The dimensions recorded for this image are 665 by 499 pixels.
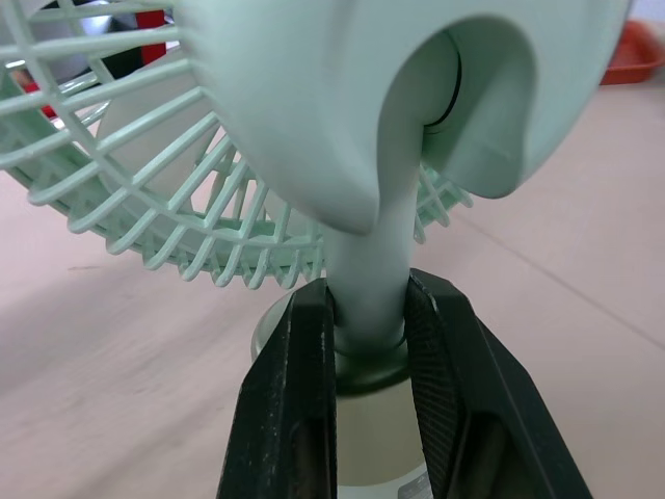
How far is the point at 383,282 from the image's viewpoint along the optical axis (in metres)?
0.080

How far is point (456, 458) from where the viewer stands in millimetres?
63

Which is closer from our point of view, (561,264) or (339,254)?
(339,254)

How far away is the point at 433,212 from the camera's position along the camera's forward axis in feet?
0.342

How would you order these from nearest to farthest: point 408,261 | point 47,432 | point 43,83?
point 43,83 < point 408,261 < point 47,432

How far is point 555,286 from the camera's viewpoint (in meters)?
0.223

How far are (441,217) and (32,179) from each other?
8.8cm

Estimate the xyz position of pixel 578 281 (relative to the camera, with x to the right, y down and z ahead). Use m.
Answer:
(0.135, 0.017, 0.224)

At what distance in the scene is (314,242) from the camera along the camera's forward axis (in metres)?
0.095

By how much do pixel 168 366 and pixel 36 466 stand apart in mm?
72

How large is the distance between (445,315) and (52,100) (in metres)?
0.071

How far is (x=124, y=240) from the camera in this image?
0.077 meters

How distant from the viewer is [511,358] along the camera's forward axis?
65 mm

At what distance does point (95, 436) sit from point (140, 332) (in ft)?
0.200

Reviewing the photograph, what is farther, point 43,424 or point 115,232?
point 43,424

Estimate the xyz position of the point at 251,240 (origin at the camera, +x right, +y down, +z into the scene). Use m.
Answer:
(-0.018, -0.002, 0.089)

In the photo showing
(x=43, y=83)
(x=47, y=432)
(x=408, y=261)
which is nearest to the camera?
(x=43, y=83)

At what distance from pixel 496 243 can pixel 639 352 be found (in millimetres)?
92

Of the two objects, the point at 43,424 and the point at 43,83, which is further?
the point at 43,424

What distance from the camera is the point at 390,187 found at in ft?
0.216

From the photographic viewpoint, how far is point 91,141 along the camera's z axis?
0.067 meters

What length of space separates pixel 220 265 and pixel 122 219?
0.89 inches

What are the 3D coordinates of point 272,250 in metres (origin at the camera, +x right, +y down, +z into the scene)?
(-0.014, 0.000, 0.093)
